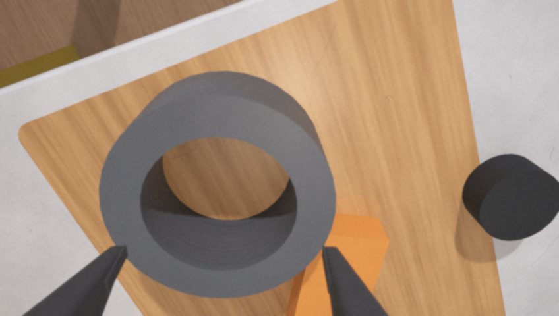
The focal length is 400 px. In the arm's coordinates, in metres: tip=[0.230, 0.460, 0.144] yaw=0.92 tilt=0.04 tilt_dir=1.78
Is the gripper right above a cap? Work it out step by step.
Cap: at (511, 197)
Spot straight below the gripper: (239, 141)
Error right in the image: about 0.156 m
Error up in the image: about -0.026 m
Image right, in the arm's axes = (cos(yaw), sin(yaw)) = (cos(0.92), sin(0.92)) = (0.606, 0.796)
Image up, in the arm's axes = (-sin(yaw), cos(yaw)) = (-0.796, 0.606)
Move = error right * image right + error up * image up = 0.156 * (0.606, 0.796) + (-0.026) * (-0.796, 0.606) = (0.115, 0.108) m
New position = tip + move = (0.230, 0.460) + (0.115, 0.108) = (0.345, 0.568) m
Length of the move = sqrt(0.115^2 + 0.108^2) = 0.158 m
Lined up (within 0.02 m)? 0.158 >= 0.02, so no
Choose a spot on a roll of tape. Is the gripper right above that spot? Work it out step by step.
Roll of tape: at (196, 237)
Spot straight below the gripper: (239, 141)
Error right in the image: about -0.025 m
Error up in the image: about -0.050 m
Image right, in the arm's axes = (cos(yaw), sin(yaw)) = (cos(0.92), sin(0.92)) = (0.606, 0.796)
Image up, in the arm's axes = (-sin(yaw), cos(yaw)) = (-0.796, 0.606)
Move = error right * image right + error up * image up = -0.025 * (0.606, 0.796) + (-0.050) * (-0.796, 0.606) = (0.025, -0.050) m
New position = tip + move = (0.230, 0.460) + (0.025, -0.050) = (0.255, 0.410) m
Length of the move = sqrt(0.025^2 + (-0.050)^2) = 0.056 m
Lined up (within 0.02 m)? 0.056 >= 0.02, so no
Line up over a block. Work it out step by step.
Block: at (358, 251)
Spot straight below the gripper: (239, 141)
Error right in the image: about 0.070 m
Error up in the image: about -0.061 m
Image right, in the arm's axes = (cos(yaw), sin(yaw)) = (cos(0.92), sin(0.92)) = (0.606, 0.796)
Image up, in the arm's axes = (-sin(yaw), cos(yaw)) = (-0.796, 0.606)
Move = error right * image right + error up * image up = 0.070 * (0.606, 0.796) + (-0.061) * (-0.796, 0.606) = (0.091, 0.019) m
New position = tip + move = (0.230, 0.460) + (0.091, 0.019) = (0.321, 0.479) m
Length of the move = sqrt(0.091^2 + 0.019^2) = 0.093 m
Lined up to begin with (within 0.02 m)? 0.093 >= 0.02, so no
